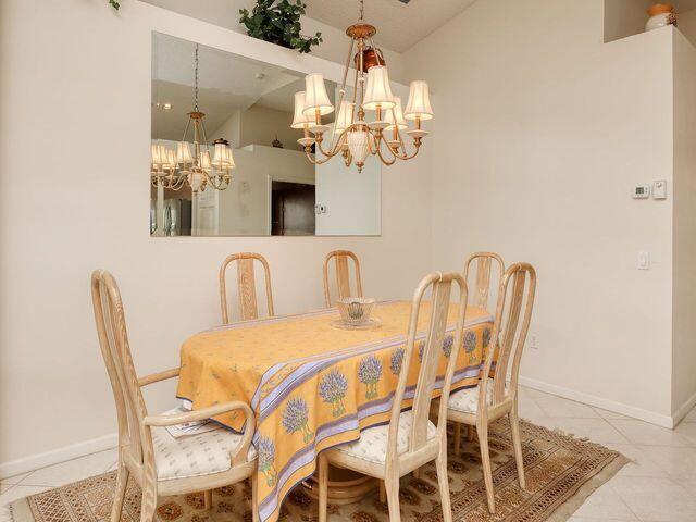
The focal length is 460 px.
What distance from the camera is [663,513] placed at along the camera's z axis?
6.59 feet

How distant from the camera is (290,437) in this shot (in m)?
1.55

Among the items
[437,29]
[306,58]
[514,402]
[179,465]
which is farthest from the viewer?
[437,29]

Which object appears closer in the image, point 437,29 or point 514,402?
point 514,402

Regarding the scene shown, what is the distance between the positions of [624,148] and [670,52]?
1.97 feet

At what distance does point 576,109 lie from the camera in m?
3.37

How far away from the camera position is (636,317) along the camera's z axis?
3086 millimetres

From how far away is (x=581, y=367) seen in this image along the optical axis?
3.38 m

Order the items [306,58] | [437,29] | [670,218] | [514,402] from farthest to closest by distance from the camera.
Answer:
1. [437,29]
2. [306,58]
3. [670,218]
4. [514,402]

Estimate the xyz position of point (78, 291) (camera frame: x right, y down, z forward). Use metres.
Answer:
(-1.44, 0.17, 2.47)

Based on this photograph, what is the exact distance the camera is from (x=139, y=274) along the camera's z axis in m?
2.67

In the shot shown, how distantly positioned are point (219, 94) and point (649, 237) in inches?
118

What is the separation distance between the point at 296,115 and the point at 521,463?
6.59ft

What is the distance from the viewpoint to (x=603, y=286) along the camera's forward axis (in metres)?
3.26

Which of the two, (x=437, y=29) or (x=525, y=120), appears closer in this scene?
(x=525, y=120)

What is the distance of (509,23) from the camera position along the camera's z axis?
3.80 metres

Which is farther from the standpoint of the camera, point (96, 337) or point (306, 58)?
point (306, 58)

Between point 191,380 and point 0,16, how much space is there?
201 cm

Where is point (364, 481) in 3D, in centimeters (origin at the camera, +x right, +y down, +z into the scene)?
(8, 99, 209)

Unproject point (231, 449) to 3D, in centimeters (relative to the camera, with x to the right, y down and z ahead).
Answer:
(-39, 63, 155)

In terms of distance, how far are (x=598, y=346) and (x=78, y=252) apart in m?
3.38

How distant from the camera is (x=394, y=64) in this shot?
4.69 metres

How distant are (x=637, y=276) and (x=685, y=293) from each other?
0.35 m
